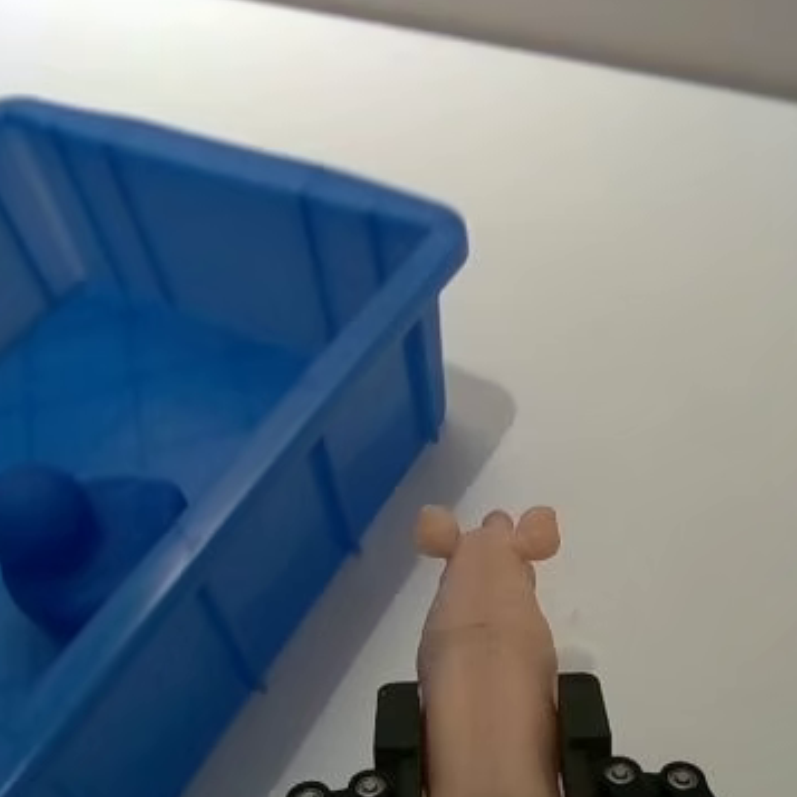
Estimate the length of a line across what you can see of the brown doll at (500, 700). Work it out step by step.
True span ~ 2.4 cm
Endpoints: (424, 701), (555, 700)
Span in pixels = sqrt((555 - 424)**2 + (701 - 700)**2) = 131 px
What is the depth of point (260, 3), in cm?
48.5
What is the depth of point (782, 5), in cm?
37.9
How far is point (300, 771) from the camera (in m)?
0.22
